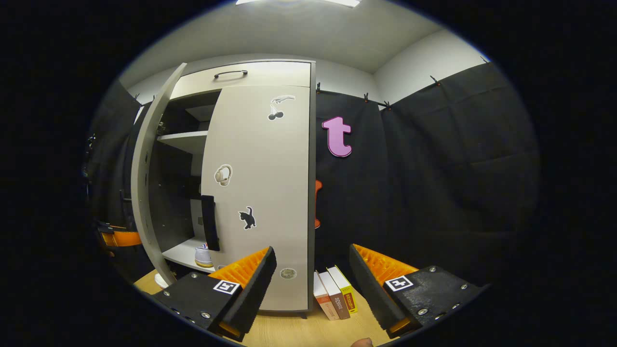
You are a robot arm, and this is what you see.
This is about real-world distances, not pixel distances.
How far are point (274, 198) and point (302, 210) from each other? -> Looks like 67 millimeters.
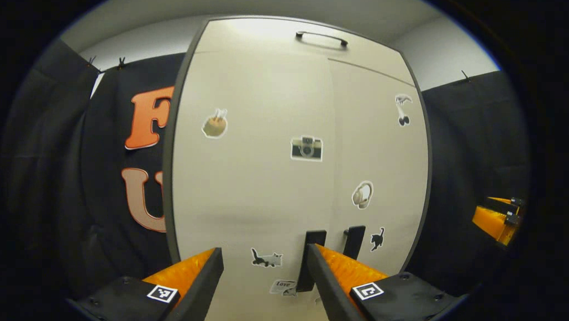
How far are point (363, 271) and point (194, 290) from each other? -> Looks like 112 millimeters.
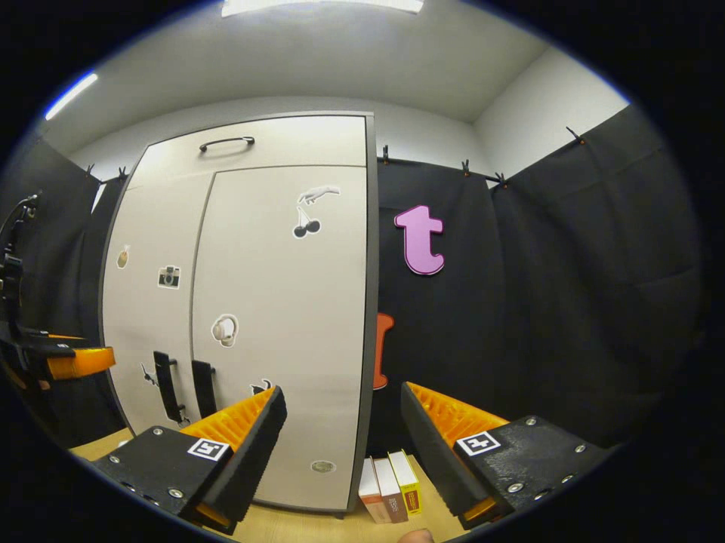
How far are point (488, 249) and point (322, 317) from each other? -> Looks like 799 millimeters.
